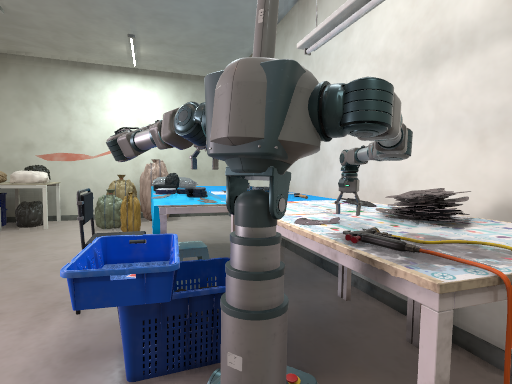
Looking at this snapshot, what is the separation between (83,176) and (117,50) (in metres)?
2.34

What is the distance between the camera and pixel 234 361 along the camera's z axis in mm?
682

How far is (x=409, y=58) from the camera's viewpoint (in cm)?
202.8

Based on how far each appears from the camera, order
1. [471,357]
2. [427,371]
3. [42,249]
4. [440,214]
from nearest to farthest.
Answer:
[427,371], [440,214], [471,357], [42,249]

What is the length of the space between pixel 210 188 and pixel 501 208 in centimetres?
289.6

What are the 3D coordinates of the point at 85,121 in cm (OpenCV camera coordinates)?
(-315.1, -130.3, 570.8)

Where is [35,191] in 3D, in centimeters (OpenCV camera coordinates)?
(-394.3, -0.9, 552.4)

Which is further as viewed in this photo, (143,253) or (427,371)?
(143,253)

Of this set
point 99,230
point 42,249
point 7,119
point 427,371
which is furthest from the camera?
point 7,119

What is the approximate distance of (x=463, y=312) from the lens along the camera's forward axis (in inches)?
66.62

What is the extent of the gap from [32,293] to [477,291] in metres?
2.82

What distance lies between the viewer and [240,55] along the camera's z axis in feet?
17.07

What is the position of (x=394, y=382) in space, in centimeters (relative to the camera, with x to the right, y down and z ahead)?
(62.9, 86.6, 140.4)

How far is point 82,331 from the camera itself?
180.8 cm

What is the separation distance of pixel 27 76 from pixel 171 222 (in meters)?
3.54

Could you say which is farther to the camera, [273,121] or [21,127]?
[21,127]

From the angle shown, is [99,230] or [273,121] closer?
[273,121]

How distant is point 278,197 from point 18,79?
21.440 feet

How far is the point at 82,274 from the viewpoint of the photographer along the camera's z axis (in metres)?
1.16

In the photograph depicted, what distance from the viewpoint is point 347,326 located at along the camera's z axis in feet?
6.27

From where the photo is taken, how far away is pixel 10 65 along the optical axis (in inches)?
208.05

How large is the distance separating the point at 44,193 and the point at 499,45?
562.2 cm

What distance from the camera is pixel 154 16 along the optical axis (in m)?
3.93
